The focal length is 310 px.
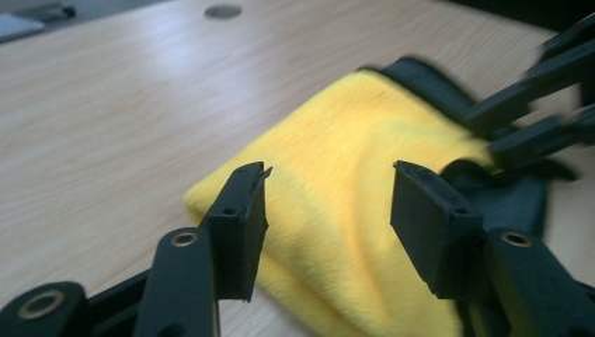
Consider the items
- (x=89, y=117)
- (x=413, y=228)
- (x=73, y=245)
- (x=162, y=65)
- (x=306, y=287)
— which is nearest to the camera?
(x=413, y=228)

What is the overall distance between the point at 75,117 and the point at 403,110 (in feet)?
0.86

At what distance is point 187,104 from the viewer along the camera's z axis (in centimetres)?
26.2

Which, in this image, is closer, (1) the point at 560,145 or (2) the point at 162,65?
(1) the point at 560,145

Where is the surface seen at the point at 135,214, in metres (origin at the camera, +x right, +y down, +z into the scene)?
(-0.100, 0.028, 0.187)

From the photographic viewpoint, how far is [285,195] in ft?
0.56

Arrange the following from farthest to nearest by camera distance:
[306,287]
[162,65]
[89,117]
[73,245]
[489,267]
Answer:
[162,65] → [89,117] → [73,245] → [306,287] → [489,267]

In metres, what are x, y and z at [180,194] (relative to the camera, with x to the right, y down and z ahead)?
(-0.076, 0.017, 0.197)

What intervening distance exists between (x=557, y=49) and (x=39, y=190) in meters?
0.35

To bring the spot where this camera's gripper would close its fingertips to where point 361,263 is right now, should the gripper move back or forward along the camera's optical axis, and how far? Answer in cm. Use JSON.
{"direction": "forward", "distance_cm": 3.5}

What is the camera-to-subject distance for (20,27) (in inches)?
55.28

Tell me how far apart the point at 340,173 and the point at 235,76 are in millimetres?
165

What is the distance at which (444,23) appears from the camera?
1.263 ft

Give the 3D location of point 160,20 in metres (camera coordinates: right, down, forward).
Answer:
(-0.171, -0.185, 0.377)

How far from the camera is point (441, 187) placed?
8.2cm

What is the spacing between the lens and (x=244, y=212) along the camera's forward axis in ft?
0.24

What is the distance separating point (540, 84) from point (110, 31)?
42.1 cm

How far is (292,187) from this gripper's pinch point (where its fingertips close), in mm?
63

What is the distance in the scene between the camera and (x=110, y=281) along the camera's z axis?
159mm

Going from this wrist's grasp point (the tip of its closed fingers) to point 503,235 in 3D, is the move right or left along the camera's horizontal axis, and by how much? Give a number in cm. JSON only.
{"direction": "right", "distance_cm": 3.4}

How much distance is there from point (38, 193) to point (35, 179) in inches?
0.59

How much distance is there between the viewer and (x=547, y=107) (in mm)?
270

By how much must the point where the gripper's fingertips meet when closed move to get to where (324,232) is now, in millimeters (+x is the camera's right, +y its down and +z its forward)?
(4, 25, 42)

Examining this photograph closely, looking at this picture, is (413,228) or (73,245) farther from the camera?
(73,245)

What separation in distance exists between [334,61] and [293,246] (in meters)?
0.23

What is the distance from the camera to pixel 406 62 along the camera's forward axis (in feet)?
0.81

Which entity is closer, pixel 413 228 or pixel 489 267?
pixel 489 267
